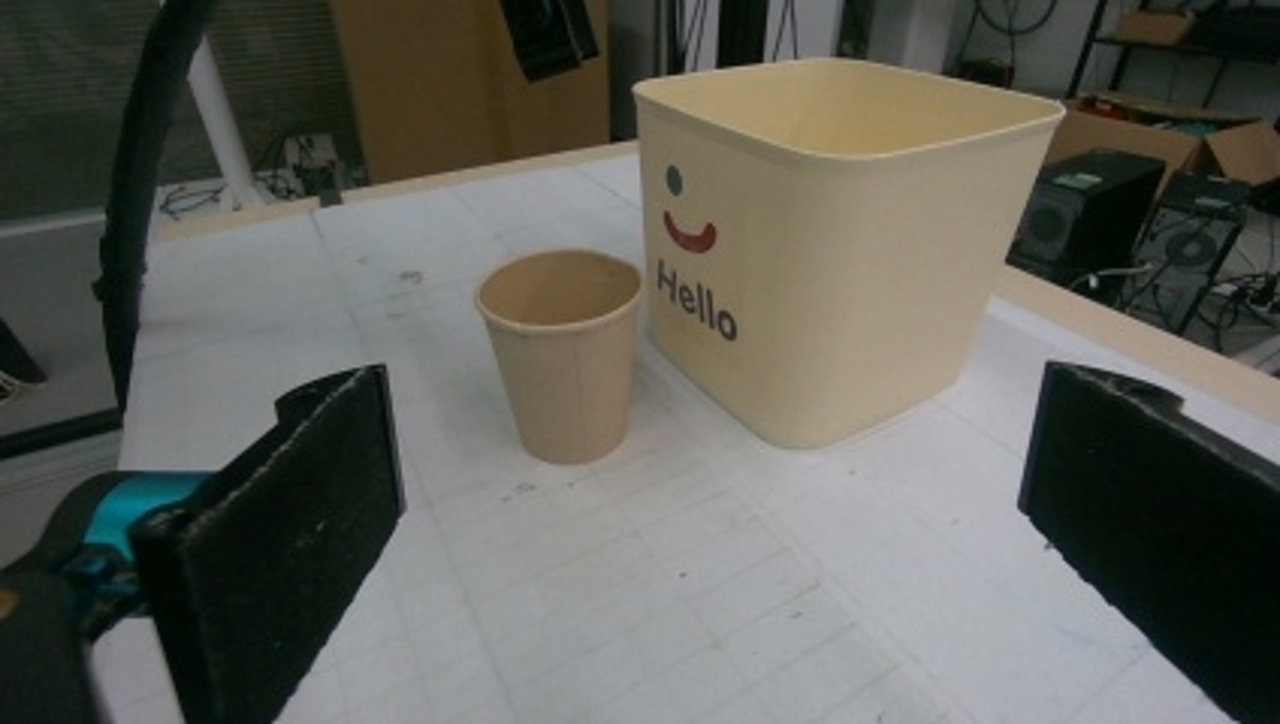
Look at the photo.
Guess how far the cup is from the lens.
~26.7 cm
Along whichever side is longest, how long is the cup?
~10.1 cm
To pick up the bin, how wide is it across?
~17.6 cm
Range to the bin?
~25.4 cm
Jaw opening for the cup?
~6.0 cm
